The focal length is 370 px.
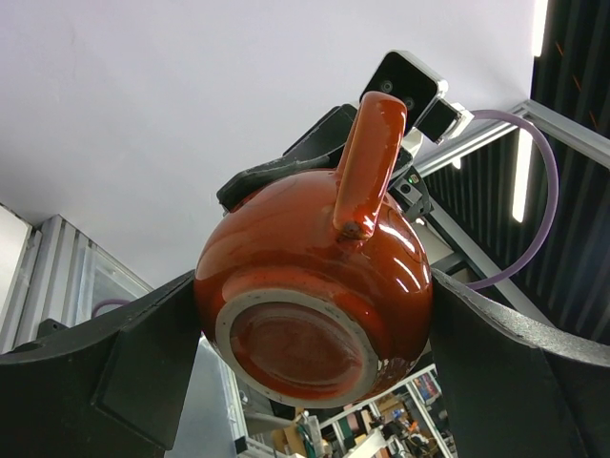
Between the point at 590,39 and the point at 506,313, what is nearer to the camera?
the point at 506,313

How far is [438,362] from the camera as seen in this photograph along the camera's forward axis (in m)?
0.12

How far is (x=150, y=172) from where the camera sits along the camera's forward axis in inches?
24.76

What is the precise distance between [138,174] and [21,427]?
629 millimetres

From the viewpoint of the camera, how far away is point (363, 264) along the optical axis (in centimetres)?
10.1

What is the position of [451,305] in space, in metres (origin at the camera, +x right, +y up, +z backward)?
(0.043, -0.023, -0.112)

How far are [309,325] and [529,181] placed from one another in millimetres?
3494

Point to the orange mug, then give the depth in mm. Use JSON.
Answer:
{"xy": [305, 239], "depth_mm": 103}

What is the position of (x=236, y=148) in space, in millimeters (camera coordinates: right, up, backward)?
(-128, 143, -654)

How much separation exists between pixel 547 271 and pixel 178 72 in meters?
3.92

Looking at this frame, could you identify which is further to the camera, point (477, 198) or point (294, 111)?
point (477, 198)

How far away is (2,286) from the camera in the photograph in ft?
1.49

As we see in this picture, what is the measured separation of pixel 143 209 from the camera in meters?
0.67

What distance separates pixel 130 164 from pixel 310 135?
503 mm

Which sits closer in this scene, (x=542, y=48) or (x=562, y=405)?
(x=562, y=405)

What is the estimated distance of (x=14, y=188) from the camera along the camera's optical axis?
1.861 feet

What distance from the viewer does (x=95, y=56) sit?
0.49 meters

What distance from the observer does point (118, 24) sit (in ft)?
1.57
